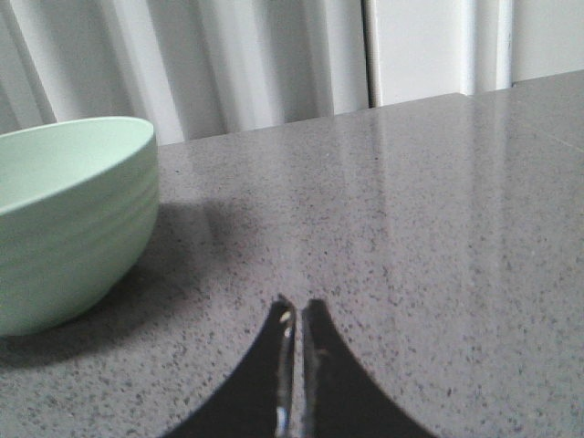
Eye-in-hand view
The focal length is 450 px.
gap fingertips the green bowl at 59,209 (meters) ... 0.156
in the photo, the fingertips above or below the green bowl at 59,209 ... below
